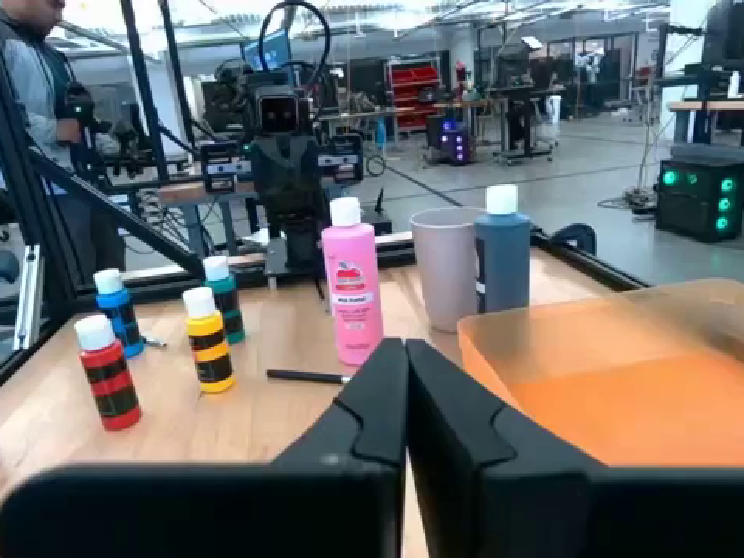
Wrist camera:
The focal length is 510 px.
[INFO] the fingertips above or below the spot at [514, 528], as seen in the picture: above
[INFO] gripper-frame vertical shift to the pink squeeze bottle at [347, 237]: down: 73 mm
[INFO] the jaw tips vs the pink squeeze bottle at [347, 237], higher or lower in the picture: lower
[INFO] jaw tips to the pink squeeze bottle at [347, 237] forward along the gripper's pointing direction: 344 mm
